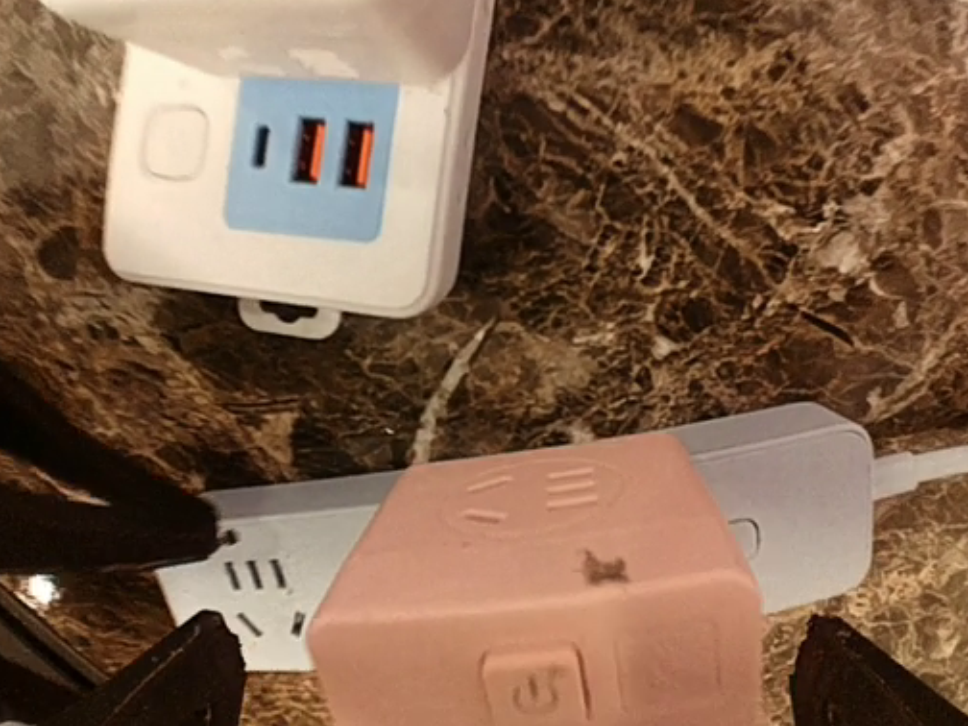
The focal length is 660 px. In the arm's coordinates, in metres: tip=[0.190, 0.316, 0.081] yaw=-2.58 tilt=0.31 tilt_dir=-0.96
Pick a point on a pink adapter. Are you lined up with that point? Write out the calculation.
Pink adapter: pixel (538, 619)
Where the gripper would land: (520, 662)
Gap right in the image ~ 0.003 m
Gap up in the image ~ 0.020 m
Image right, in the arm's axes = (cos(yaw), sin(yaw)) = (cos(-2.58), sin(-2.58)) = (-0.846, -0.533)
Image up, in the arm's axes = (-sin(yaw), cos(yaw)) = (0.533, -0.846)
Move = gap right * image right + gap up * image up = 0.003 * (-0.846, -0.533) + 0.020 * (0.533, -0.846) = (0.008, -0.019) m
New position = tip + move = (0.190, 0.316) + (0.008, -0.019) = (0.198, 0.297) m
Distance to move = sqrt(0.008**2 + (-0.019)**2) = 0.021 m
Lined up (within 0.02 m)? 0.021 >= 0.02, so no
